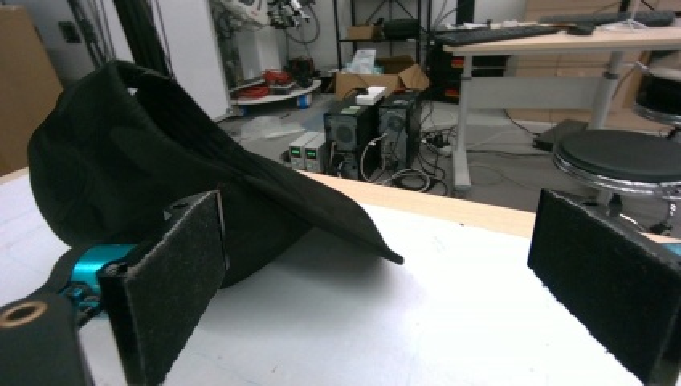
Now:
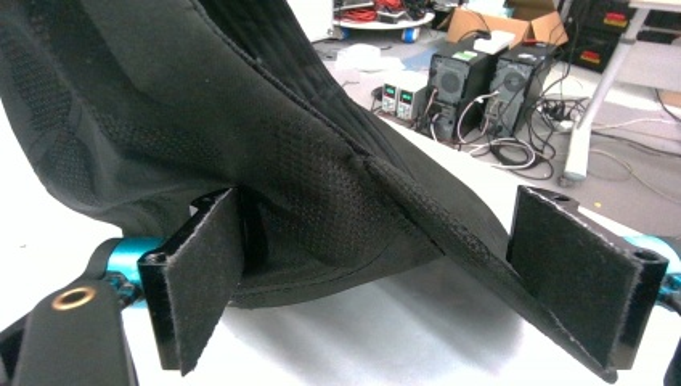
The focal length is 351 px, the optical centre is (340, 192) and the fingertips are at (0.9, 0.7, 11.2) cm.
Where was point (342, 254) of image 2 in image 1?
[245, 222]
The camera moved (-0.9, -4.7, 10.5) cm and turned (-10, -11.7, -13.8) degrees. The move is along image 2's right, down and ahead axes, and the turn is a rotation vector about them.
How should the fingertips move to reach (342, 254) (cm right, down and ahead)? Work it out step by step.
Match in image 1: (245, 222)
Lens distortion: small
Without the rotation = (245, 222) rotated by (10, 11.7, 13.8) degrees = (321, 147)
Shift in y = 147 − 254 = -107 px
Pixels from centre = 147 − 192 = -45 px
Depth = (focal length × move down − pixels from centre × move ahead) ÷ shift = (351 × (-4.7) − (-45) × 10.5) ÷ (-107) = (-1649.7 − (-472.5)) ÷ (-107) = -1177.2 ÷ (-107) = 11.0 cm
Right of the camera = (x − centre x) × depth ÷ focal length = (342 − 340) × 11.0 ÷ 351 = 0.1 cm
Down from the camera = (y − centre y) × depth ÷ focal length = (254 − 192) × 11.0 ÷ 351 = 1.9 cm
Offset = (right, down, depth) − fingertips = (0.1, 1.9, 11.0) − (0.9, 0.7, 11.2) = (-0.8, 1.2, -0.2) cm
If I closed now, would that point be between the fingertips? maybe
